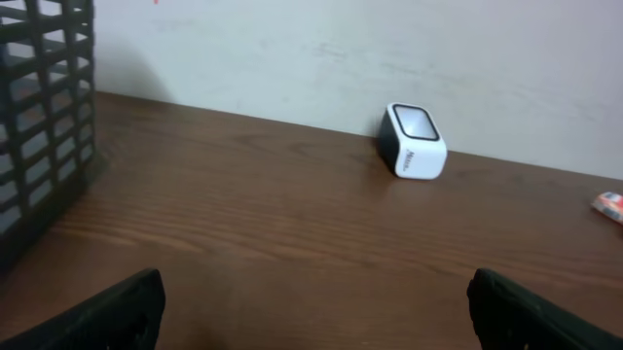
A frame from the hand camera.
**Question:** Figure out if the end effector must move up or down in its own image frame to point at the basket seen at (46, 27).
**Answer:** up

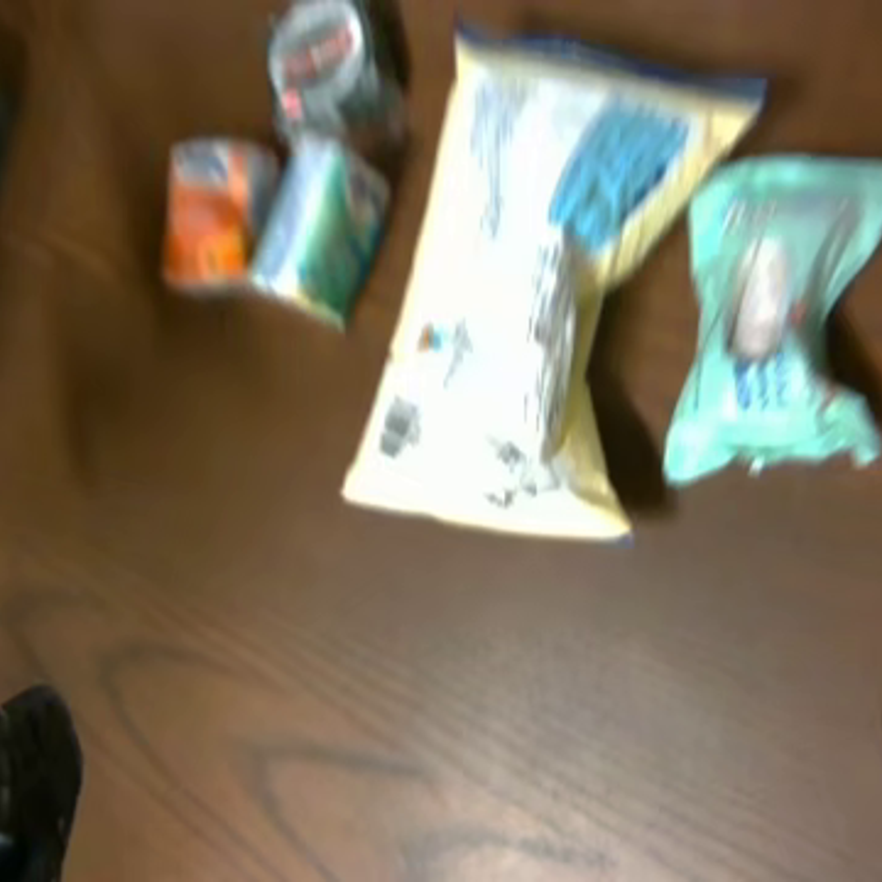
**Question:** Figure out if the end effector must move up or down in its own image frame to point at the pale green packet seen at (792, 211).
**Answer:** up

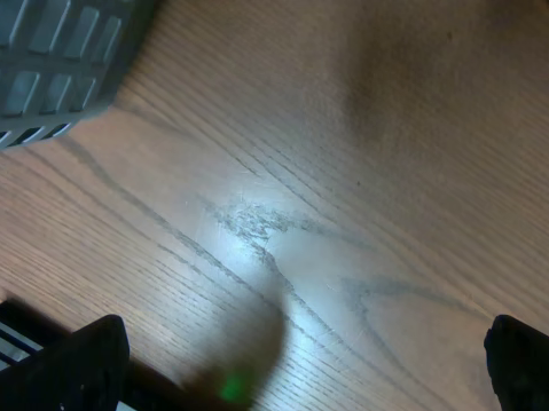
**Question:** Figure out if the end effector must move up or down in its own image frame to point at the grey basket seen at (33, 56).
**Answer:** up

